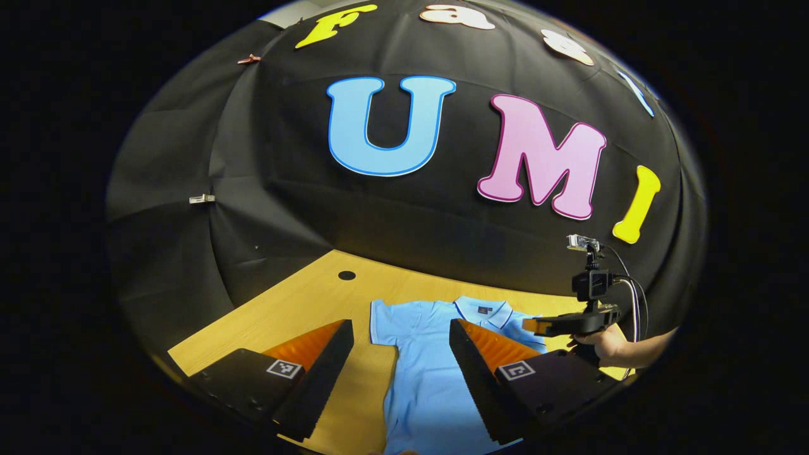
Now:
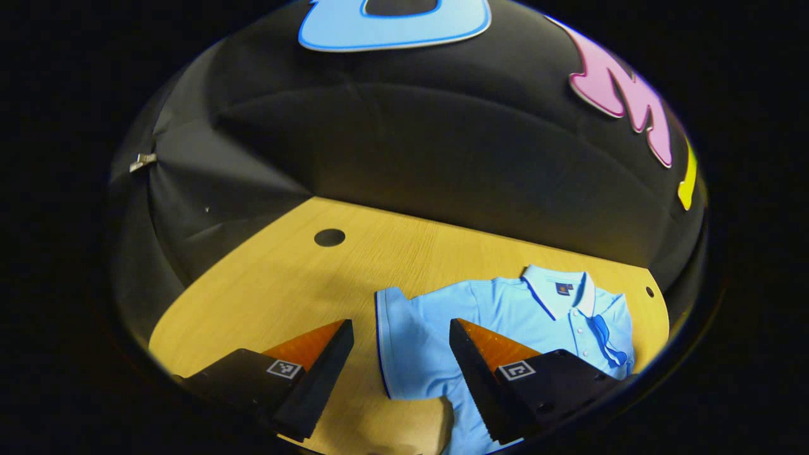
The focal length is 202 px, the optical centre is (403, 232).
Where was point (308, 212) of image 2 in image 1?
[331, 259]
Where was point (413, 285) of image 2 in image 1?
[390, 301]
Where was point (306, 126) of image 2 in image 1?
[336, 212]
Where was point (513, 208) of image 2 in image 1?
[452, 262]
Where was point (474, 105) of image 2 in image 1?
[423, 210]
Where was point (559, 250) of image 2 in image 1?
[492, 287]
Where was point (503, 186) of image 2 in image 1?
[443, 250]
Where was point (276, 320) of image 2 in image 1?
[321, 311]
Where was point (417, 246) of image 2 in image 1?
[395, 283]
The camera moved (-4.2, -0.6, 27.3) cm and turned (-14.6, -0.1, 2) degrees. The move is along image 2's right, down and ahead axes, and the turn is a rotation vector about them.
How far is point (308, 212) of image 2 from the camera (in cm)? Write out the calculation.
Same point in image 1: (331, 259)
Lens distortion: too large to triangulate
Estimated depth ≈ 37.8 cm
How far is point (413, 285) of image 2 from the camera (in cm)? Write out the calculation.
Same point in image 1: (390, 301)
Lens distortion: too large to triangulate
Estimated depth ≈ 24.6 cm
